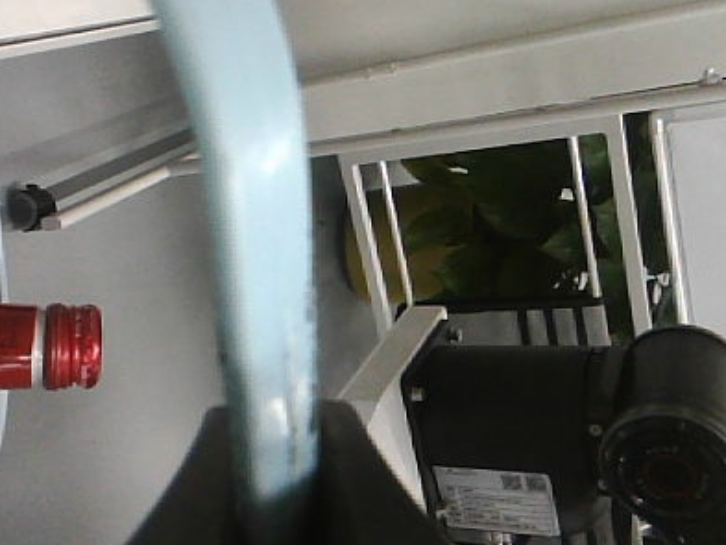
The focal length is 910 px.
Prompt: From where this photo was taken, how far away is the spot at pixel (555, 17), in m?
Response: 1.491 m from the camera.

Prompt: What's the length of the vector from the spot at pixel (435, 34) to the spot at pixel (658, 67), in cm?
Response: About 35.6 cm, straight-line.

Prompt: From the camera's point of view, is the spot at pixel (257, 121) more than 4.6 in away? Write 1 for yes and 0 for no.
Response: 0

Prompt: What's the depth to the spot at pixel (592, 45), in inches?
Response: It's 58.0 in away.

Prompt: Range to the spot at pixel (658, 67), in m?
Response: 1.449 m from the camera.

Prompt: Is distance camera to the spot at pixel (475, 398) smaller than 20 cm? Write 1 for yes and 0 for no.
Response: 0

